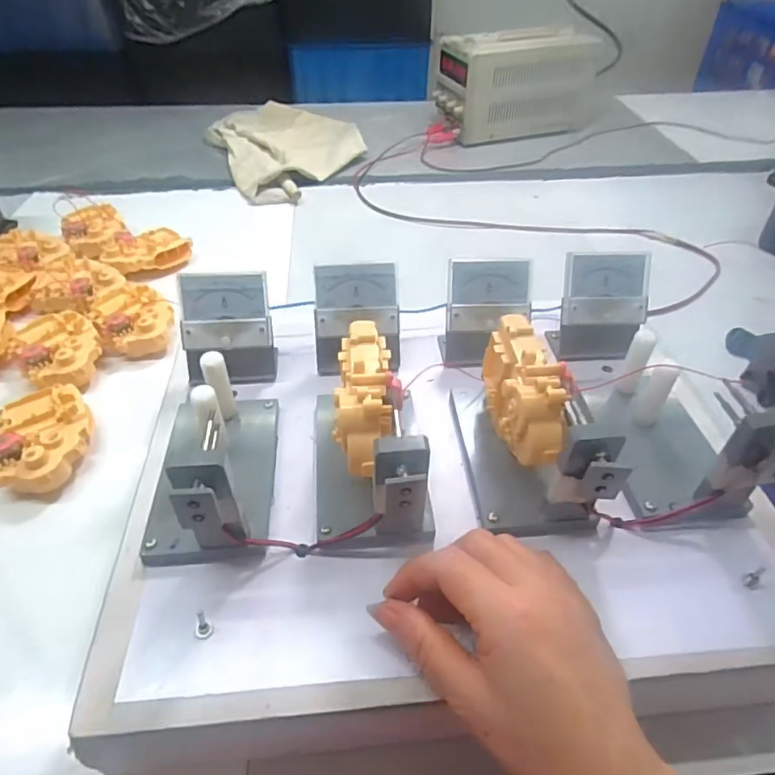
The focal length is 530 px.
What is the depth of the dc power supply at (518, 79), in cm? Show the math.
Opposite edges: (433, 93), (596, 79)
True size: about 30.5 cm
Apparent size = sqrt((596 - 433)^2 + (93 - 79)^2) = 164 px
Depth = focal length * true size / apparent size = 530 * 30.5 / 164 = 98.6 cm
